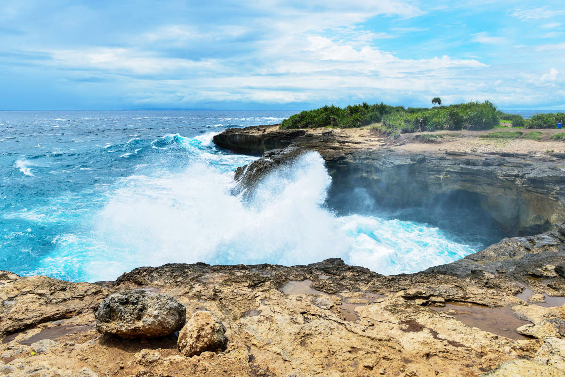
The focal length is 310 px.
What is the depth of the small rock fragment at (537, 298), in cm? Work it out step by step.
Edges: (527, 298), (545, 298)
Actual span ≈ 28.1 cm
Span in pixels = 545 − 527 = 18 px
Depth = focal length × actual span ÷ span in pixels = 310 × 28.1 ÷ 18 = 483.9 cm
